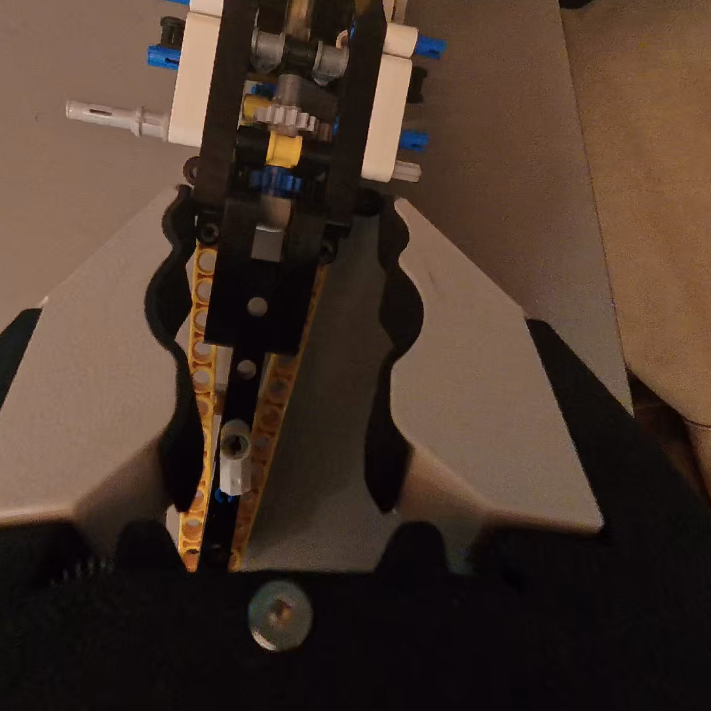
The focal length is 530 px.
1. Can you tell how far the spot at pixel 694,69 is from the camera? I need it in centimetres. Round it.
I'd say 22 cm.
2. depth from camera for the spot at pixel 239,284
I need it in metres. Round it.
That's 0.12 m.
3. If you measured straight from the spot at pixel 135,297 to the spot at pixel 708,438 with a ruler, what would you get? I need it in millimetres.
About 209 mm apart.
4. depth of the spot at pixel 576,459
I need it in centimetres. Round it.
About 8 cm from the camera.
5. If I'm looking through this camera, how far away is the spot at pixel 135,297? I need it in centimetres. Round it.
Roughly 9 cm.
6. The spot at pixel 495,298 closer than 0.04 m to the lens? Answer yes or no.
no
